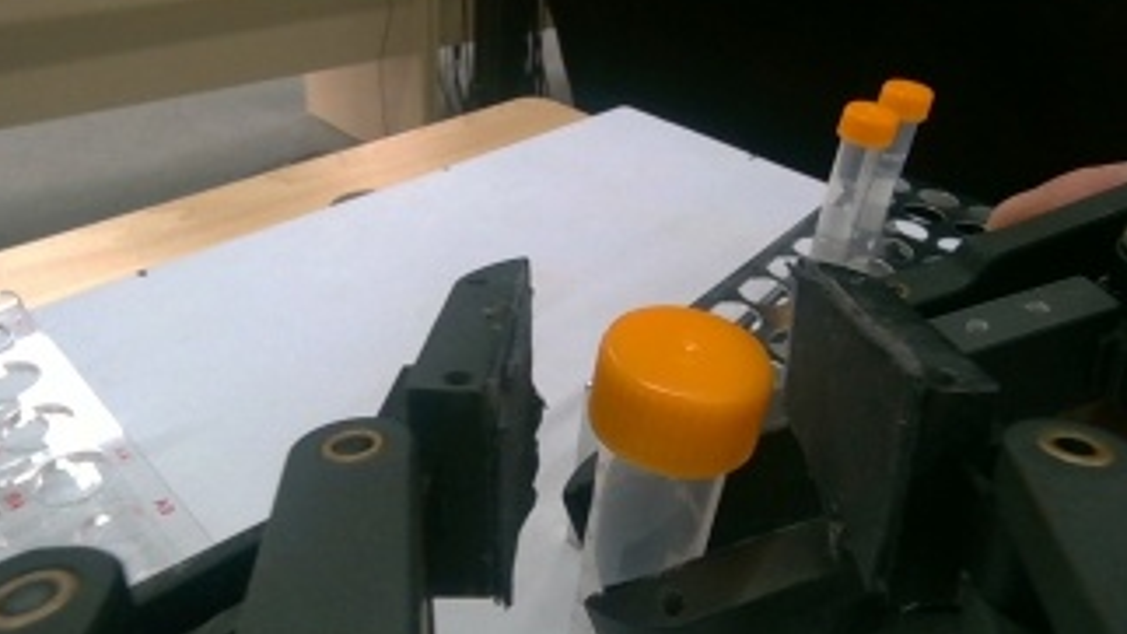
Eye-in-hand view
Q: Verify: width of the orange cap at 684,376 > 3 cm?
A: No.
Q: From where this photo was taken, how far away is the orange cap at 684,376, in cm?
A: 8.7
